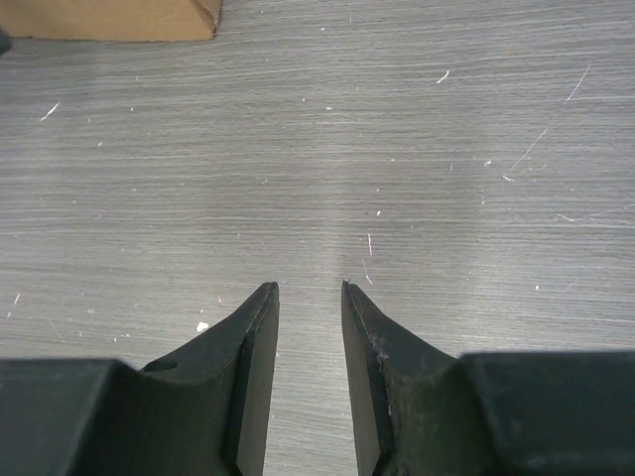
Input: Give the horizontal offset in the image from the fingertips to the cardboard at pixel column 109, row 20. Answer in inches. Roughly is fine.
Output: 6 inches to the left
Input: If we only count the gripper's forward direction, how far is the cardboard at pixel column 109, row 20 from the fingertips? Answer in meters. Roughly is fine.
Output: approximately 0.25 meters
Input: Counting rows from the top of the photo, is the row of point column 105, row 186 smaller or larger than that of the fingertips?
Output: smaller
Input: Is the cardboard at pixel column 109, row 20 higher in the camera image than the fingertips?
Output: yes
